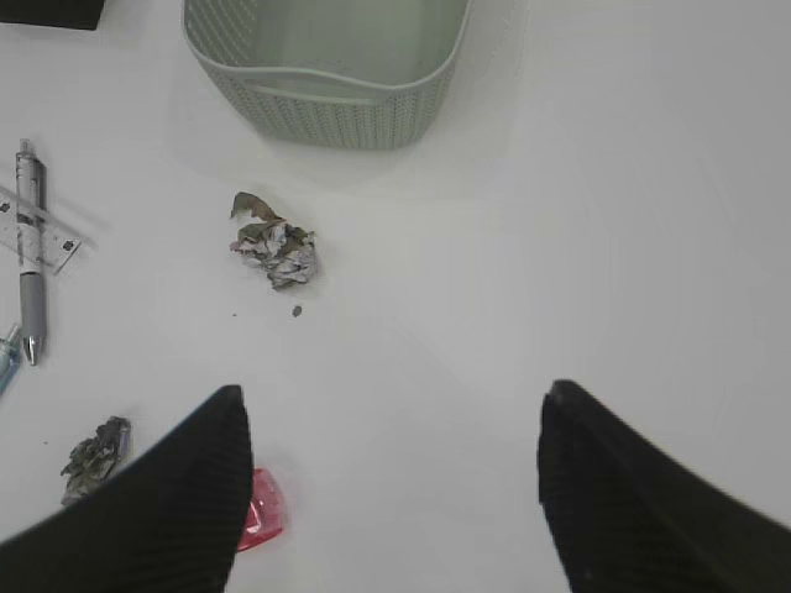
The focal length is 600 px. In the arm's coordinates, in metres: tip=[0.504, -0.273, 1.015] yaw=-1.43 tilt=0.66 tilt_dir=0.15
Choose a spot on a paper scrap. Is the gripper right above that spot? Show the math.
Paper scrap: at (274, 247)
Where the gripper would land: (390, 409)
Offset right in the picture ≈ -0.067 m
Offset up in the picture ≈ 0.095 m
Picture right, in the arm's axes = (cos(yaw), sin(yaw)) = (cos(-1.43), sin(-1.43)) = (0.140, -0.990)
Picture up, in the arm's axes = (-sin(yaw), cos(yaw)) = (0.990, 0.140)
Move = offset right × picture right + offset up × picture up = -0.067 × (0.140, -0.990) + 0.095 × (0.990, 0.140) = (0.085, 0.080) m
New position = tip + move = (0.504, -0.273) + (0.085, 0.080) = (0.589, -0.193) m
Length of the move = √(0.085² + 0.080²) = 0.117 m
Lined up (within 0.02 m)? 0.117 ≥ 0.02, so no
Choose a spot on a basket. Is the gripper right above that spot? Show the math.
Basket: at (328, 104)
Where the gripper would land: (390, 409)
Offset right in the picture ≈ -0.032 m
Offset up in the picture ≈ 0.160 m
Picture right, in the arm's axes = (cos(yaw), sin(yaw)) = (cos(-1.43), sin(-1.43)) = (0.140, -0.990)
Picture up, in the arm's axes = (-sin(yaw), cos(yaw)) = (0.990, 0.140)
Move = offset right × picture right + offset up × picture up = -0.032 × (0.140, -0.990) + 0.160 × (0.990, 0.140) = (0.154, 0.054) m
New position = tip + move = (0.504, -0.273) + (0.154, 0.054) = (0.658, -0.219) m
Length of the move = √(0.154² + 0.054²) = 0.163 m
Lined up (within 0.02 m)? 0.163 ≥ 0.02, so no
